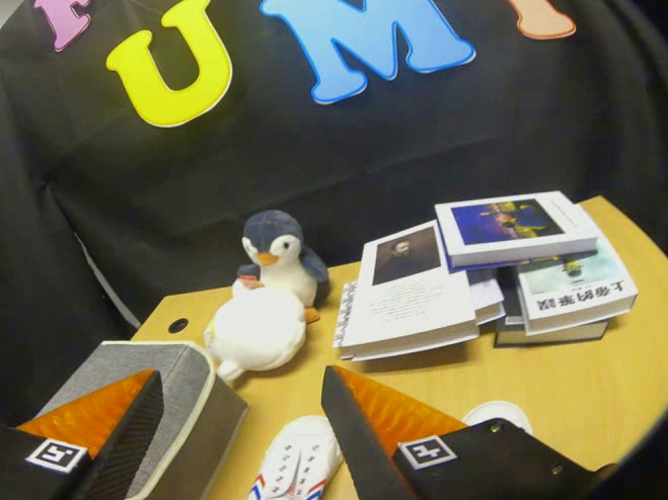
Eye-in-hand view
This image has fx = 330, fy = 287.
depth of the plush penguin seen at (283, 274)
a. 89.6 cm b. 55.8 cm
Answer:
b
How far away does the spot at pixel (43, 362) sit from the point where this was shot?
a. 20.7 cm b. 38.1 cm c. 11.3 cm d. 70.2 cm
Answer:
d
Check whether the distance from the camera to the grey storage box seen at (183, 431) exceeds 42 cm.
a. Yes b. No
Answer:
b
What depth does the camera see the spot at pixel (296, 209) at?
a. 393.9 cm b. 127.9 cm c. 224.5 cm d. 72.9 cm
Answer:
d
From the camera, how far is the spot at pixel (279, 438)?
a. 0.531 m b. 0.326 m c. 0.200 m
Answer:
b
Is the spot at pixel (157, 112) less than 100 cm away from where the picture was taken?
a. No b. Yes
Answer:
b
